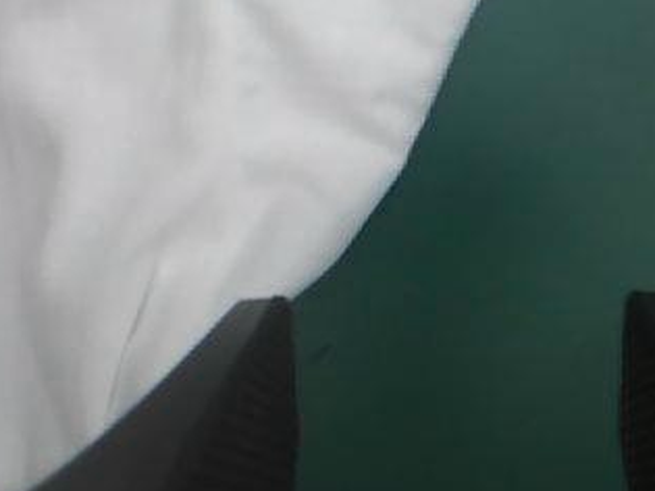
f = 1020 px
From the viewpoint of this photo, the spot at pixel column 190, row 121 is 24 centimeters away.
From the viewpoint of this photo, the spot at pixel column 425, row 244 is 26 centimeters away.
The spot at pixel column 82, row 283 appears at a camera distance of 25 centimeters.
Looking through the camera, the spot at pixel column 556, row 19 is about 24 centimeters away.
